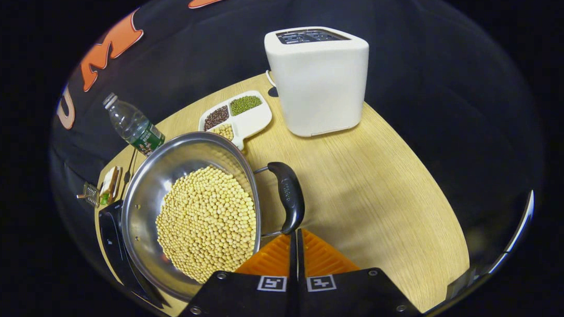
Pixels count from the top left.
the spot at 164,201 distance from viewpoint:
25cm
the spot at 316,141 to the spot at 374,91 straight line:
61cm
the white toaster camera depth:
16cm
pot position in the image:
189,212
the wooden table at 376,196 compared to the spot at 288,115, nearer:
the wooden table at 376,196
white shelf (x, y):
not in this picture
